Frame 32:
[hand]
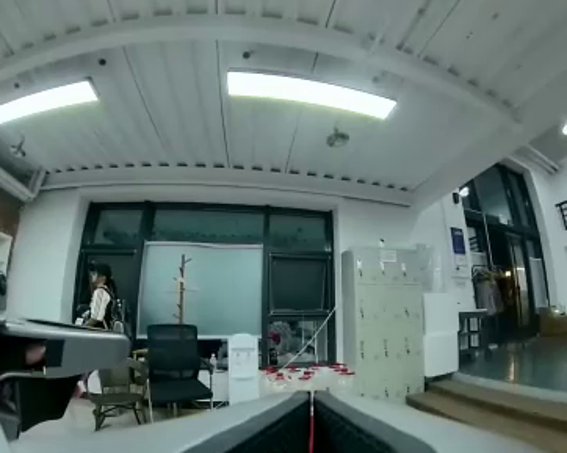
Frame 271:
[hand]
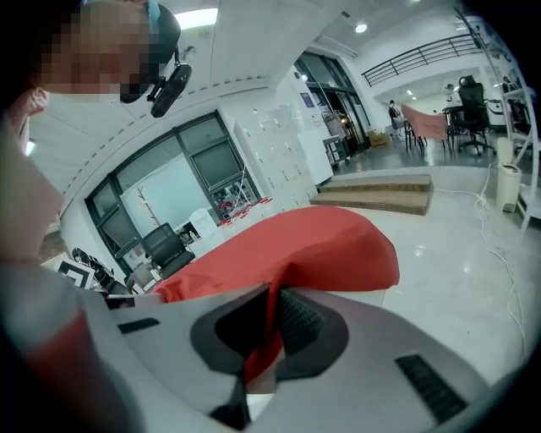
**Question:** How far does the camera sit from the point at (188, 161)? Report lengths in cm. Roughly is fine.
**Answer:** 205 centimeters

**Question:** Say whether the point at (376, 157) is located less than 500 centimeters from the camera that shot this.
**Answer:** yes

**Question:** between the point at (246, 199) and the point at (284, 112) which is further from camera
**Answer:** the point at (246, 199)

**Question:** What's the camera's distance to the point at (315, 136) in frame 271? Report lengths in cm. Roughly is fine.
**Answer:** 215 centimeters

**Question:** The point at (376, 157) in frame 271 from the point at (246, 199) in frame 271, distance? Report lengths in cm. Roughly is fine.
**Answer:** 312 centimeters

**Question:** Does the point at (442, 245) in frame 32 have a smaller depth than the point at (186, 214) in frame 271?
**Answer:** no

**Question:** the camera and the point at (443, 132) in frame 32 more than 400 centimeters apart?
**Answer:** no

